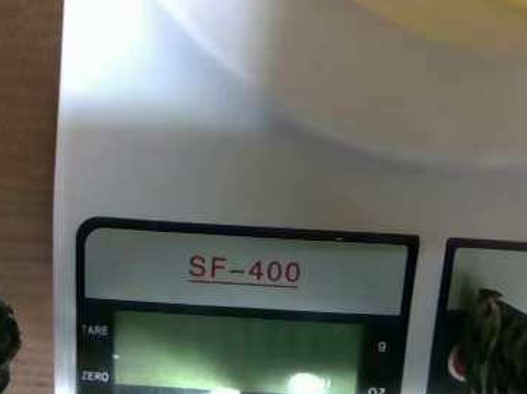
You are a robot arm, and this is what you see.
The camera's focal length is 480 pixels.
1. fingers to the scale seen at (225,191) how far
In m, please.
0.028 metres
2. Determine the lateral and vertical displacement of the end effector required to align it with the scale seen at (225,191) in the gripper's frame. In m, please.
left 0.003 metres / up 0.026 metres
